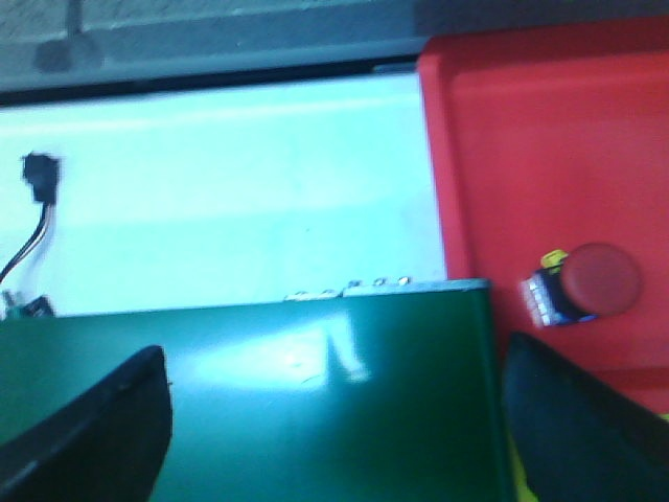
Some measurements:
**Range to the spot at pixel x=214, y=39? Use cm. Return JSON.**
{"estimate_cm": 31.9}

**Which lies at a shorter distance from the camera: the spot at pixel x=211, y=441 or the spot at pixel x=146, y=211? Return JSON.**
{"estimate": "spot at pixel x=211, y=441"}

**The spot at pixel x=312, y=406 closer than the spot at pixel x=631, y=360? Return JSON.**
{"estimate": true}

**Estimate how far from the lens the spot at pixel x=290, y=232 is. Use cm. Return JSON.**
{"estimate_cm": 36.4}

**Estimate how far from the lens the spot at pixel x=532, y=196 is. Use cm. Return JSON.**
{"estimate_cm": 34.9}

